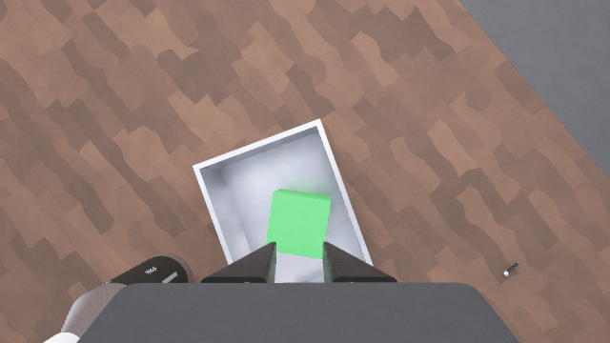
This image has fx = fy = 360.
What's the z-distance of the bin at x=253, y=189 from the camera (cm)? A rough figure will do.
42 centimetres

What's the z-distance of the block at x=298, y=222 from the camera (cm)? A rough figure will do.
36 centimetres

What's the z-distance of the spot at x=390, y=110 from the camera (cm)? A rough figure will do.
41 centimetres

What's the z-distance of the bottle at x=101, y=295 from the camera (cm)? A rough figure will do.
30 centimetres

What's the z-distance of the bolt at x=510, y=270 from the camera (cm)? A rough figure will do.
40 centimetres

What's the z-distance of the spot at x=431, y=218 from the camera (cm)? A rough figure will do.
41 centimetres

